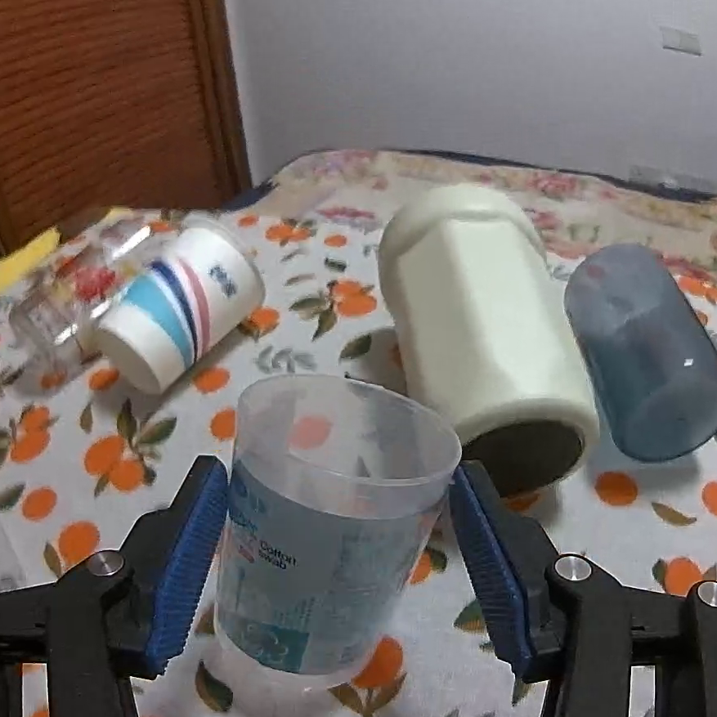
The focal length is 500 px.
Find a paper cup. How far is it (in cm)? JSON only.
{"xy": [203, 284], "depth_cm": 26.2}
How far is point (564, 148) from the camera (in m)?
1.838
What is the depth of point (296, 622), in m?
0.108
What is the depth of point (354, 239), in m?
0.397
